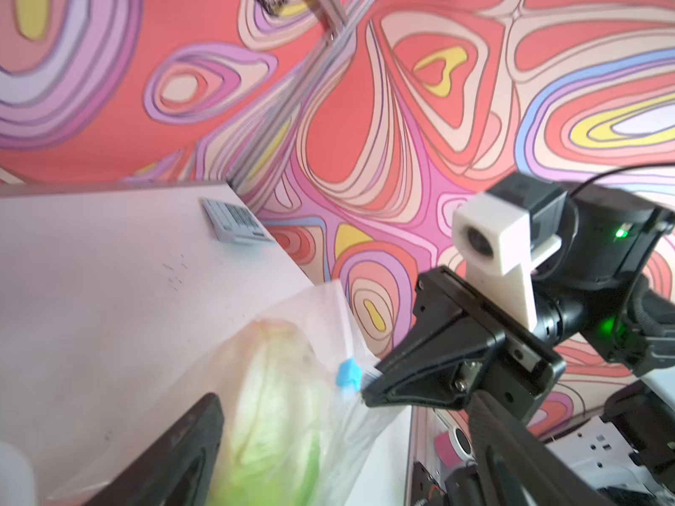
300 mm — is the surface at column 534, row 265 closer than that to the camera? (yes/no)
Yes

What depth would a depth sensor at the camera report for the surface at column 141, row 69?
417 mm

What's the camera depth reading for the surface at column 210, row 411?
94 mm

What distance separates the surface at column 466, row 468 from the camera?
447 mm

